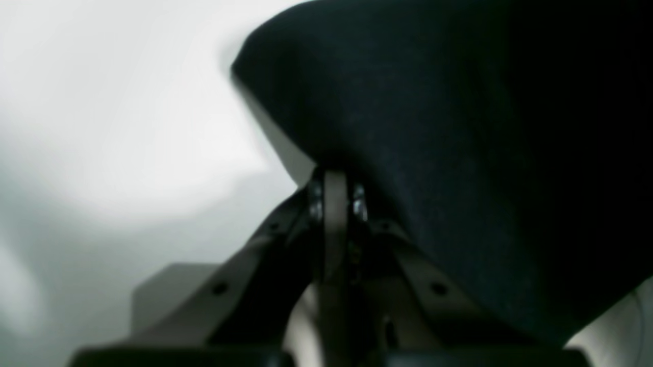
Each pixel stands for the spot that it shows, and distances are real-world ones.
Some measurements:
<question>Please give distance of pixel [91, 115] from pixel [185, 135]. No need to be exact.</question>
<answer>Around 37 mm.</answer>
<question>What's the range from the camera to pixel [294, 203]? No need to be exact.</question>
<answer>Around 101 mm.</answer>
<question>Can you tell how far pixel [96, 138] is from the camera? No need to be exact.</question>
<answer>Around 112 mm.</answer>
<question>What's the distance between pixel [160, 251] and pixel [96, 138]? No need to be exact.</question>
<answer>Around 52 mm.</answer>
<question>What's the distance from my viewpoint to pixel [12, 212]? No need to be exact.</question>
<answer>Around 107 mm.</answer>
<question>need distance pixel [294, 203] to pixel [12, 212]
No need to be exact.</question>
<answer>Around 113 mm.</answer>
